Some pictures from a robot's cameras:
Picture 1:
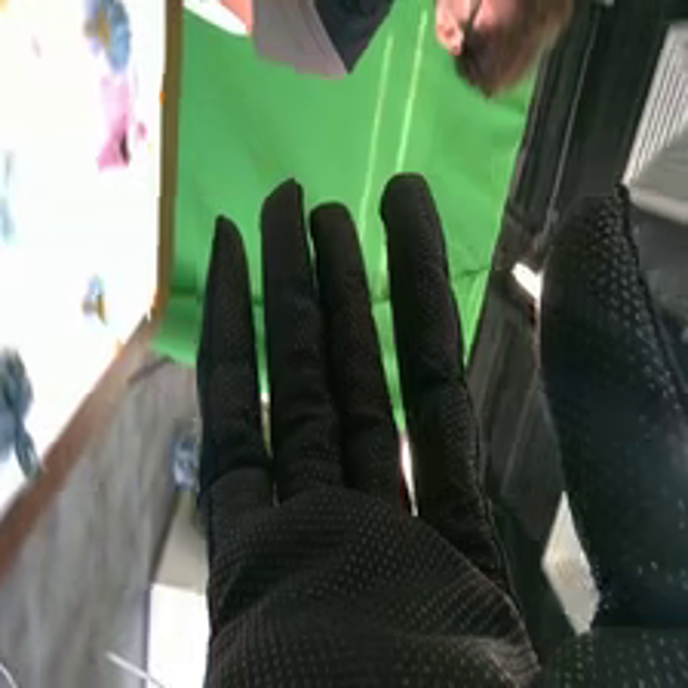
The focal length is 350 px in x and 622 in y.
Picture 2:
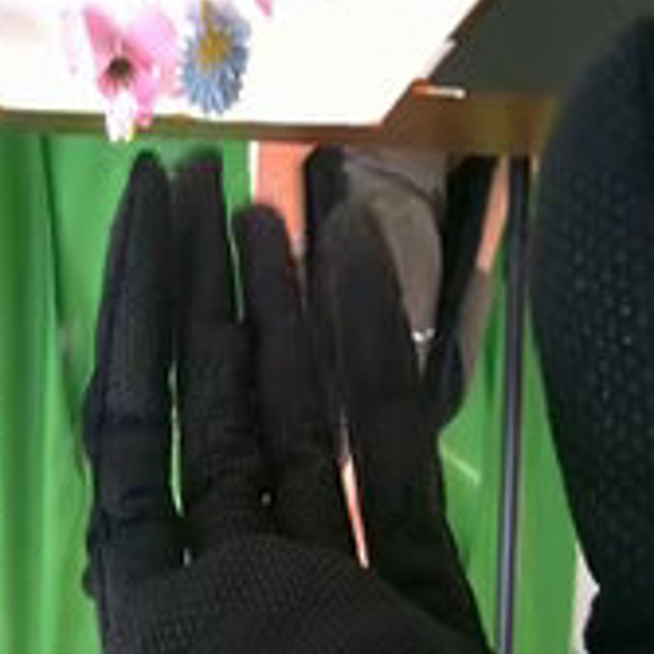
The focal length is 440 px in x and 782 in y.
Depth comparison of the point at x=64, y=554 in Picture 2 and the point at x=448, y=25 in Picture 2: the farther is the point at x=64, y=554 in Picture 2.
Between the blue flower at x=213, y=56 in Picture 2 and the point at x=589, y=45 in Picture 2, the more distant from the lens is the point at x=589, y=45 in Picture 2.
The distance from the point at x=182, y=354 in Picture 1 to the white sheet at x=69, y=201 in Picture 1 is 135 centimetres.
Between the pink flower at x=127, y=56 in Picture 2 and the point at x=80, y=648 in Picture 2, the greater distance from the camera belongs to the point at x=80, y=648 in Picture 2.
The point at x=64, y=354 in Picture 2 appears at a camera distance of 122 centimetres.
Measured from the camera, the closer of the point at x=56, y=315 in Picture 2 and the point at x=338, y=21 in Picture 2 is the point at x=338, y=21 in Picture 2.
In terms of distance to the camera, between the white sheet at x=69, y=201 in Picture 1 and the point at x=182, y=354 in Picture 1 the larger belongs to the point at x=182, y=354 in Picture 1.
